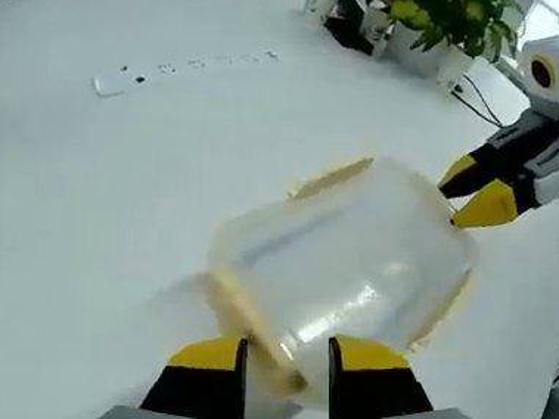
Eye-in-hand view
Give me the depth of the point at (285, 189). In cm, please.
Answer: Roughly 27.8 centimeters.
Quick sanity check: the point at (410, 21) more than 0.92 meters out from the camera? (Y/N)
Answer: N.
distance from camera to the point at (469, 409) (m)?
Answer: Roughly 0.190 meters.
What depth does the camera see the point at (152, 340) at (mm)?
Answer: Roughly 171 millimeters.
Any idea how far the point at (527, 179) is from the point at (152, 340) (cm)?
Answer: Roughly 26.3 centimeters.
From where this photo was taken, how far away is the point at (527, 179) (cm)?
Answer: Roughly 15.8 centimeters.
